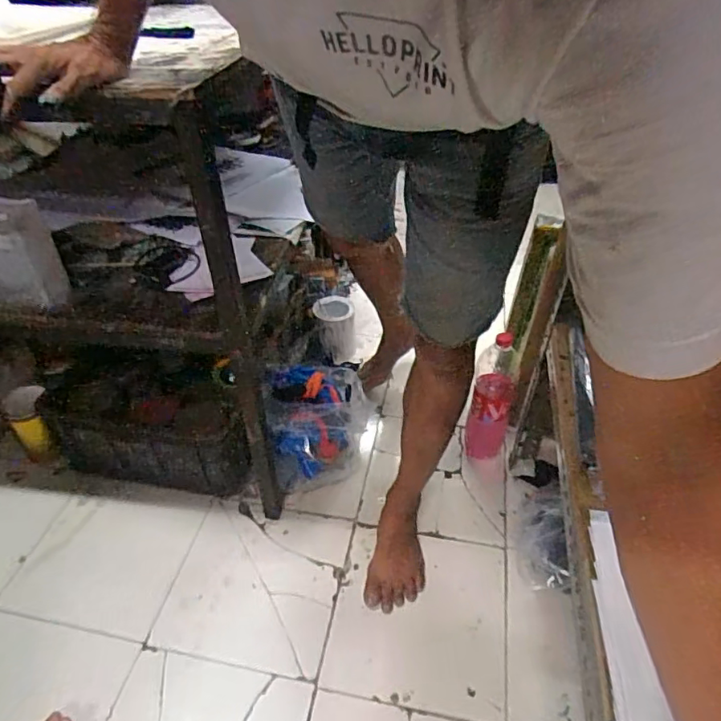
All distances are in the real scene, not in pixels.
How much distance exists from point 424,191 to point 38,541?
0.994 m

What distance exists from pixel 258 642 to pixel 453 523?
42.0cm

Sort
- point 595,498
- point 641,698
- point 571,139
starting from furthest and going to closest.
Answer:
point 595,498 > point 641,698 > point 571,139

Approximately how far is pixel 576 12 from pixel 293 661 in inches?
36.62

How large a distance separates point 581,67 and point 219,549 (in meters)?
1.014

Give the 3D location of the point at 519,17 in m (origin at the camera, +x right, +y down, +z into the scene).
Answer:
(0.054, -0.116, 0.179)

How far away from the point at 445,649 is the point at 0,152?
56.09 inches

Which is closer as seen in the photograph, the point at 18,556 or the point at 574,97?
the point at 574,97

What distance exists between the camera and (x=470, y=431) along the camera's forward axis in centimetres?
105.5

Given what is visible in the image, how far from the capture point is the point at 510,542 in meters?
1.010

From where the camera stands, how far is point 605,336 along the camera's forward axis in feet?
0.820

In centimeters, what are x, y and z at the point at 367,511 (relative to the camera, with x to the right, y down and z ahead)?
(1.4, 30.4, 106.2)

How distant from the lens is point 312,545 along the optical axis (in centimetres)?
101.3

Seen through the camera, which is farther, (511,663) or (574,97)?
(511,663)

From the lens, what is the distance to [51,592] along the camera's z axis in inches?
37.81

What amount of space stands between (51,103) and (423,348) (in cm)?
52.9

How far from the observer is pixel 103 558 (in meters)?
1.014

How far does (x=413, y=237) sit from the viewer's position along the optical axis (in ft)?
2.232

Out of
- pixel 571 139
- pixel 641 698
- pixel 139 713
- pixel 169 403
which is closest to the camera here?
pixel 571 139

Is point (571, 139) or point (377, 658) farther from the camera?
point (377, 658)

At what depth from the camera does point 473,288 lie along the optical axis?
65.1 centimetres

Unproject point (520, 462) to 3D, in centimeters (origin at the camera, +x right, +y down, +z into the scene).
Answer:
(34.4, 22.0, 113.8)

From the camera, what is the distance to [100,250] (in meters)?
0.894
